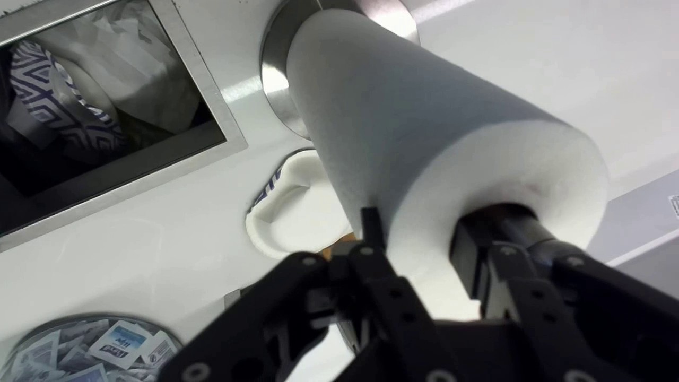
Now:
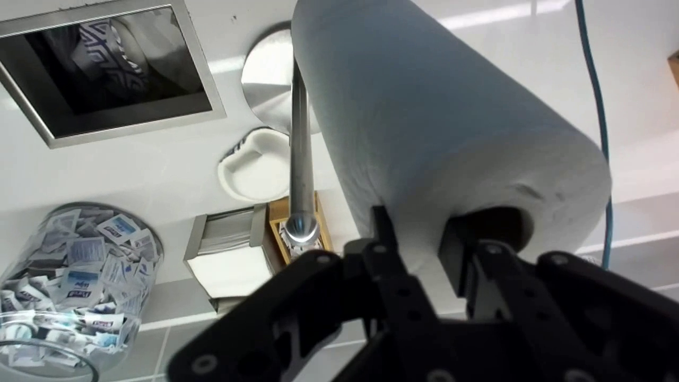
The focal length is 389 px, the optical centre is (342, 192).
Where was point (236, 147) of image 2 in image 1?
[268, 187]
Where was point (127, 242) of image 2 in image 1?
[138, 360]
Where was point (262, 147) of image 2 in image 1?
[306, 177]
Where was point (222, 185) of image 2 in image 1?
[256, 244]
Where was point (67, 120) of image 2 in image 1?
[16, 207]
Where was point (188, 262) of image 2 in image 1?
hidden
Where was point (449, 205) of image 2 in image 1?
moved
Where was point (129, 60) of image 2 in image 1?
[89, 106]
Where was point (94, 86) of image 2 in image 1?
[47, 156]
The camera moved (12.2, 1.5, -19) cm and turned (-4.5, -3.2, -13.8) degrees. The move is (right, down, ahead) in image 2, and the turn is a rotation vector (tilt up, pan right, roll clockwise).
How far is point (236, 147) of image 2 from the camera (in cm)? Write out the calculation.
Same point in image 1: (268, 187)
Lens distortion: small
With the camera's turn undone = (268, 187) rotated by (4.5, 3.2, 13.8) degrees = (297, 142)
Disparity in x = 297 − 236 = 61 px
Pixels from centre = 297 − 342 = -45 px
Depth = (focal length × move right − pixels from centre × move ahead) / disparity = (389 × 12.2 − (-45) × (-19)) / 61 = (4745.8 − 855) / 61 = 3890.8 / 61 = 63.8 cm
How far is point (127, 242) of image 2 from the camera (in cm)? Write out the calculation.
Same point in image 1: (138, 360)
Lens distortion: small
With the camera's turn undone = (138, 360) rotated by (4.5, 3.2, 13.8) degrees = (141, 273)
Disparity in y = 273 − 242 = 31 px
Pixels from centre = 273 − 192 = 81 px
Depth = (focal length × move down − pixels from centre × move ahead) / disparity = (389 × 1.5 − 81 × (-19)) / 31 = (583.5 − (-1539)) / 31 = 2122.5 / 31 = 68.5 cm
